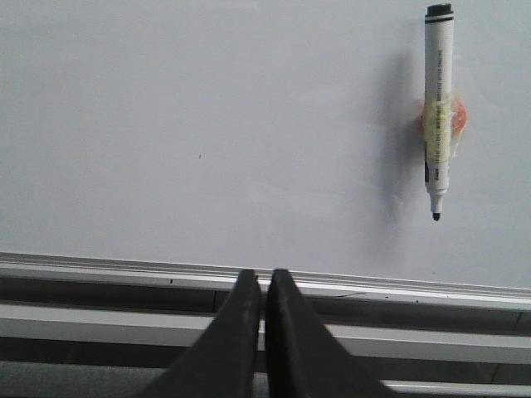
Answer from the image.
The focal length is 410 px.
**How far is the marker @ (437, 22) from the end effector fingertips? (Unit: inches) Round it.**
8 inches, roughly.

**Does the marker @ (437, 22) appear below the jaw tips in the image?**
No.

